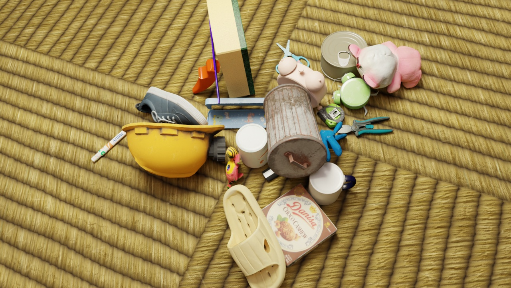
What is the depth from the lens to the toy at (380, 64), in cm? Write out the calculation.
Opposite edges: (356, 66), (421, 66)
True span across the line of sight ≈ 17.2 cm
Span in pixels = 421 − 356 = 65 px
Focal length ≈ 370 px
Depth = focal length × true span / span in pixels = 370 × 17.2 / 65 = 97.9 cm
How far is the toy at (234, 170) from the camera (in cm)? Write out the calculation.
Opposite edges: (231, 146), (235, 181)
True span across the line of sight ≈ 9.0 cm
Span in pixels = √((235 − 231)² + (181 − 146)²) = 35 px
Depth = focal length × true span / span in pixels = 370 × 9.0 / 35 = 95.1 cm
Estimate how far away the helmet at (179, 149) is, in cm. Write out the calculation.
Opposite edges: (122, 126), (223, 129)
True span across the line of sight ≈ 25.4 cm
Span in pixels = √((223 − 122)² + (129 − 126)²) = 101 px
Depth = focal length × true span / span in pixels = 370 × 25.4 / 101 = 93.0 cm
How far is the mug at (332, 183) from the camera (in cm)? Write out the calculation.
Opposite edges: (318, 204), (352, 176)
True span across the line of sight ≈ 10.7 cm
Span in pixels = √((352 − 318)² + (204 − 176)²) = 44 px
Depth = focal length × true span / span in pixels = 370 × 10.7 / 44 = 90.0 cm
